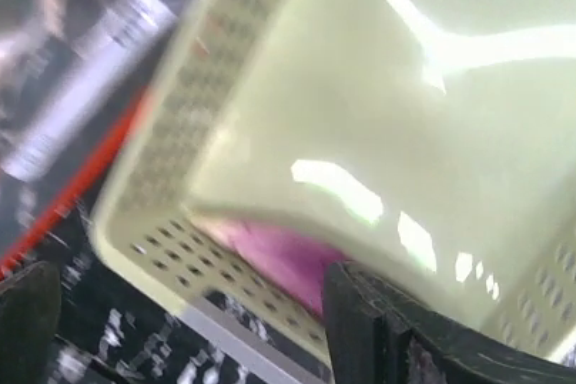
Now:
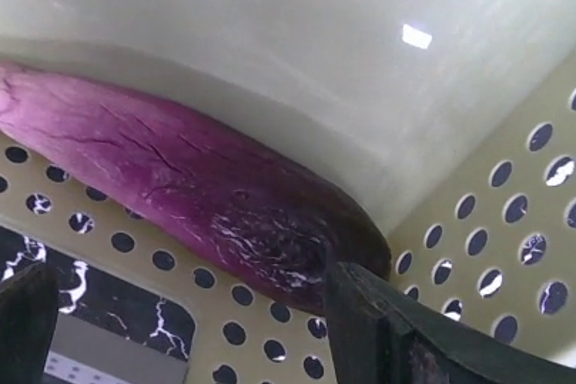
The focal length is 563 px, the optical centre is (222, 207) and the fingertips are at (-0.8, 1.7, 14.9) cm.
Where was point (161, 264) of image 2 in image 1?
[312, 336]
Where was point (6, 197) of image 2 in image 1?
[233, 284]
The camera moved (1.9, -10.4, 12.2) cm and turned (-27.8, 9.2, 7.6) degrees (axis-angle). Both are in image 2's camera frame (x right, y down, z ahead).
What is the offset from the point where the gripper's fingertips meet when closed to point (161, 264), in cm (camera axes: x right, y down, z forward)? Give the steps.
In image 1: (312, 336)
Lens distortion: small
With the camera's turn undone = (312, 336) rotated by (27.8, -9.2, -7.6) degrees = (218, 50)
Parallax in y = 50 − 264 = -214 px
Pixels from centre = 50 − 207 = -157 px
Depth = (focal length × move down − pixels from centre × move ahead) ÷ parallax = (563 × (-10.4) − (-157) × 12.2) ÷ (-214) = (-5855.2 − (-1915.4)) ÷ (-214) = -3939.8 ÷ (-214) = 18.4 cm
Right of the camera = (x − centre x) × depth ÷ focal length = (161 − 222) × 18.4 ÷ 563 = -2.0 cm
Down from the camera = (y − centre y) × depth ÷ focal length = (264 − 207) × 18.4 ÷ 563 = 1.9 cm
From the fingertips = (right, down, depth) − fingertips = (-2.0, 1.9, 18.4) − (-0.8, 1.7, 14.9) = (-1.2, 0.2, 3.5) cm
Between the fingers? no
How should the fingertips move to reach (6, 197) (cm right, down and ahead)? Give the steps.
In image 1: (233, 284)
Lens distortion: small
With the camera's turn undone = (233, 284) rotated by (27.8, -9.2, -7.6) degrees = (130, 6)
Parallax in y = 6 − 197 = -191 px
Pixels from centre = 6 − 207 = -201 px
Depth = (focal length × move down − pixels from centre × move ahead) ÷ parallax = (563 × (-10.4) − (-201) × 12.2) ÷ (-191) = (-5855.2 − (-2452.2)) ÷ (-191) = -3403 ÷ (-191) = 17.8 cm
Right of the camera = (x − centre x) × depth ÷ focal length = (6 − 222) × 17.8 ÷ 563 = -6.8 cm
Down from the camera = (y − centre y) × depth ÷ focal length = (197 − 207) × 17.8 ÷ 563 = -0.3 cm
From the fingertips = (right, down, depth) − fingertips = (-6.8, -0.3, 17.8) − (-0.8, 1.7, 14.9) = (-6.0, -2.0, 2.9) cm
Between the fingers? no
